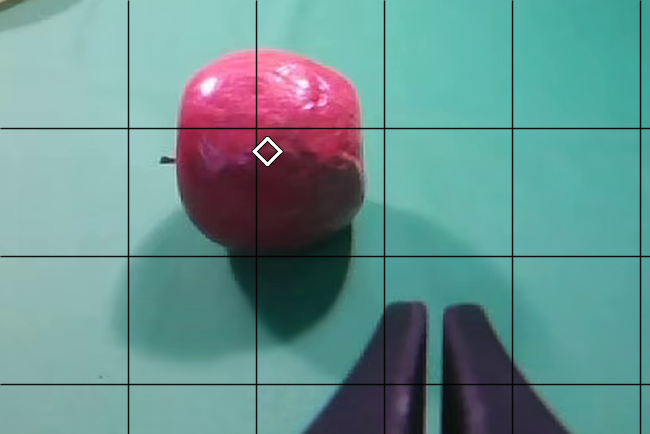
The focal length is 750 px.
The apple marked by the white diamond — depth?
26.8 centimeters
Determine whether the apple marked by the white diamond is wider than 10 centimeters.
No
